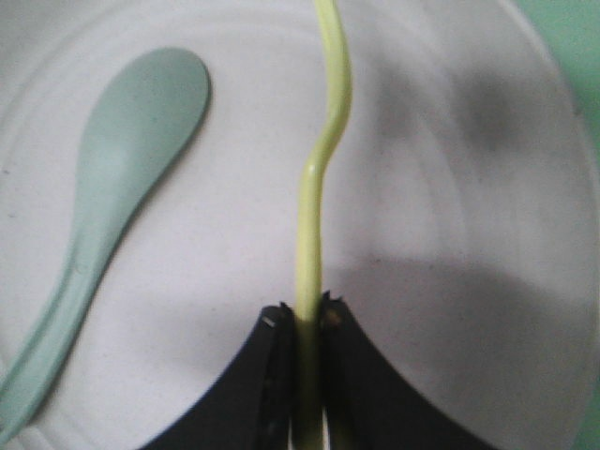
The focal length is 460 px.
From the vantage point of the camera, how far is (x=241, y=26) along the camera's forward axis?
0.157 metres

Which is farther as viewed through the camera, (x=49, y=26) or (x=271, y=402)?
(x=49, y=26)

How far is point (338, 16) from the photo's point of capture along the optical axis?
128mm

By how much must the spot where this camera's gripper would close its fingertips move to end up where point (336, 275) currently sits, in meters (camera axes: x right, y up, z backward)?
(0.010, 0.012, -0.037)

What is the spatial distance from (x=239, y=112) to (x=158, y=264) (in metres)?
0.060

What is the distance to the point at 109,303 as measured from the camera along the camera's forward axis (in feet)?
0.530

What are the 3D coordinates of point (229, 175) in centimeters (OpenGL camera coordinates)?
(-2.3, 1.3, -16.0)

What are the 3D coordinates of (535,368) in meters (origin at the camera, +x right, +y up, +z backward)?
(0.070, -0.045, -0.136)

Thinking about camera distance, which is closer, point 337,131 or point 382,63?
point 337,131

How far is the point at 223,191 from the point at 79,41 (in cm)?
7.0

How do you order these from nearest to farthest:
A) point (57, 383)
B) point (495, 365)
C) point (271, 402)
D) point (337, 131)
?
point (271, 402), point (337, 131), point (495, 365), point (57, 383)

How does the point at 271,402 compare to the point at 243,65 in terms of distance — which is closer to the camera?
the point at 271,402

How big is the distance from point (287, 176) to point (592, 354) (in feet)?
0.338

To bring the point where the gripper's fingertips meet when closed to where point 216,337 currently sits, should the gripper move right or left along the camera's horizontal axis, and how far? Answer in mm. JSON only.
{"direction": "left", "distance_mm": 30}

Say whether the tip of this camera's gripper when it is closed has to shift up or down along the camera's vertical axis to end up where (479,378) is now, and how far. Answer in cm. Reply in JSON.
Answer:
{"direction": "down", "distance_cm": 1.9}

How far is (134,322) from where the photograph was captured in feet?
0.527

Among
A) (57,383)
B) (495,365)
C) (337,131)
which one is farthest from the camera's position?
(57,383)

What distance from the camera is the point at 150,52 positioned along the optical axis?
6.33 inches

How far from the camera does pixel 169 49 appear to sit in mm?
161

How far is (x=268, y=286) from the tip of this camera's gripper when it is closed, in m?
0.042

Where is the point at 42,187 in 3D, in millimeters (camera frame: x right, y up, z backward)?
(-91, 9, -166)

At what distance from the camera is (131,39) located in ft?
0.524

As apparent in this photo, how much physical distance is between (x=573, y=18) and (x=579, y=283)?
87 millimetres

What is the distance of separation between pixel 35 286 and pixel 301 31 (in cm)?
12.9

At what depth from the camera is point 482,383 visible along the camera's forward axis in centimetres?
14.4

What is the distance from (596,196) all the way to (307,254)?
0.078 meters

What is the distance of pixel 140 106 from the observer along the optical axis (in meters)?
0.150
